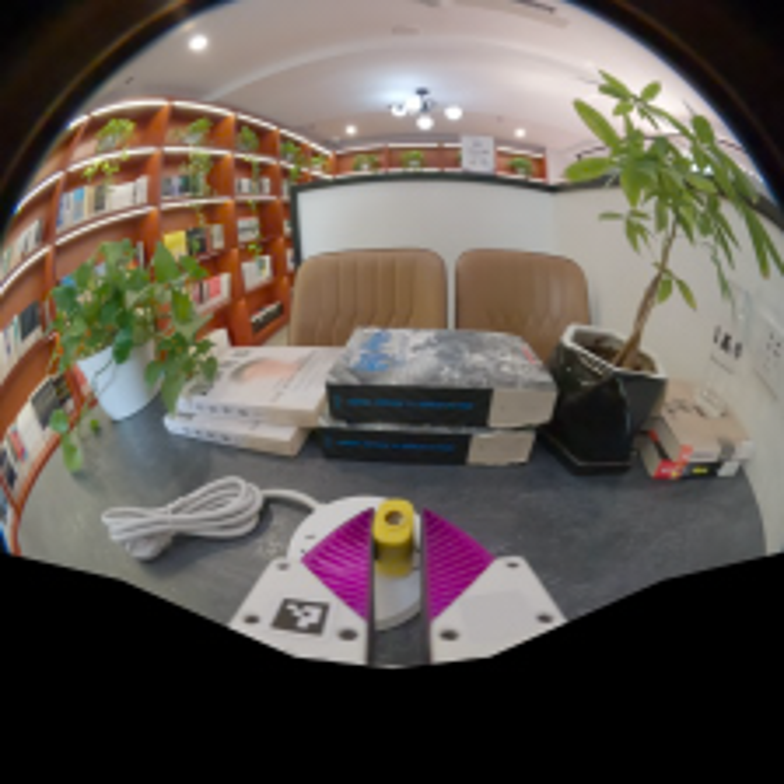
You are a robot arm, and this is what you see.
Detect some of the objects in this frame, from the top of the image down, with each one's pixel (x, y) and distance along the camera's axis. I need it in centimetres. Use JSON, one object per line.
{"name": "potted plant", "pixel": [411, 159], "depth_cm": 351.8}
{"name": "potted plant", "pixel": [365, 162], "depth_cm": 362.1}
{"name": "potted plant", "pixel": [519, 166], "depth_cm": 325.6}
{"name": "brown leather chair", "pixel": [341, 292], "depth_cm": 77.0}
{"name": "brown leather chair", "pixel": [530, 295], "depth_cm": 76.2}
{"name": "thick book", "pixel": [383, 376], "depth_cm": 26.6}
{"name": "thick book", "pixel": [250, 383], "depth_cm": 34.1}
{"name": "thick book", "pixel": [271, 439], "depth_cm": 29.4}
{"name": "thick book", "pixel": [358, 442], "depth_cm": 28.5}
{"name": "white coiled cable", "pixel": [225, 509], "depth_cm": 21.0}
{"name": "white round base", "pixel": [397, 600], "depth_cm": 15.0}

